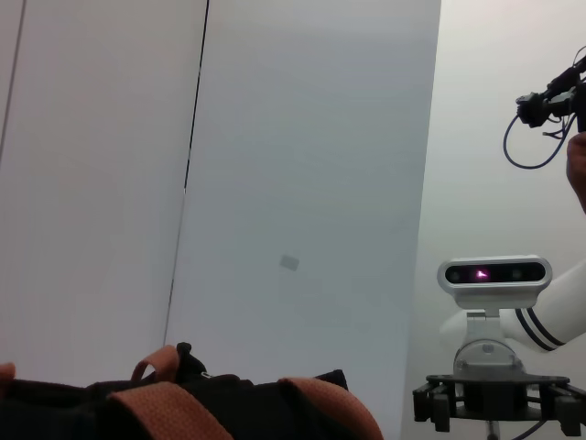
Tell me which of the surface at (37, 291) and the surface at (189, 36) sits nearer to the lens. The surface at (37, 291).
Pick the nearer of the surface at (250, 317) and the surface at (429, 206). The surface at (250, 317).
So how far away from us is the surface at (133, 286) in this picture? Approximately 79.3 cm.
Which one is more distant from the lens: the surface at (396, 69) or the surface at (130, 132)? The surface at (396, 69).
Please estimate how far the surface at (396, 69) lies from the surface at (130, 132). Approximately 46.2 cm.
